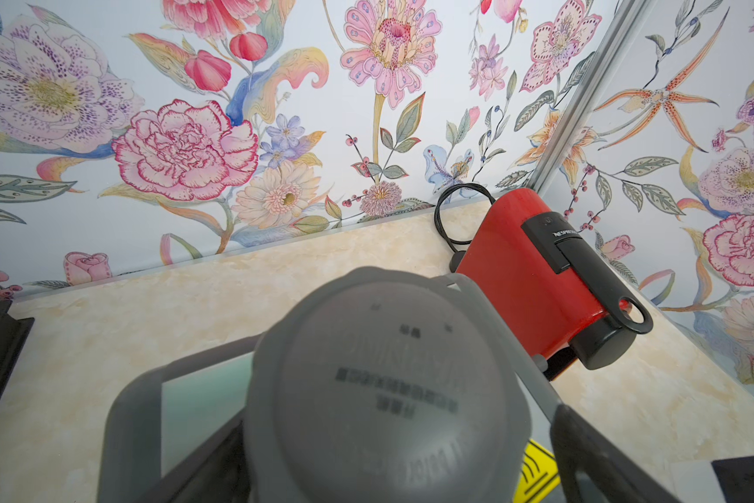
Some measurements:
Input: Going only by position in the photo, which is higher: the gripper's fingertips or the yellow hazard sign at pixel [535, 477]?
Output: The gripper's fingertips.
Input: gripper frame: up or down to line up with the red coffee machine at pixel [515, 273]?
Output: Down.
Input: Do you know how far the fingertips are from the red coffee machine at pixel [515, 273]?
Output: 11.3 in.
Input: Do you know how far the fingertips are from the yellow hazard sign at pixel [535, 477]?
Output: 2.0 in.
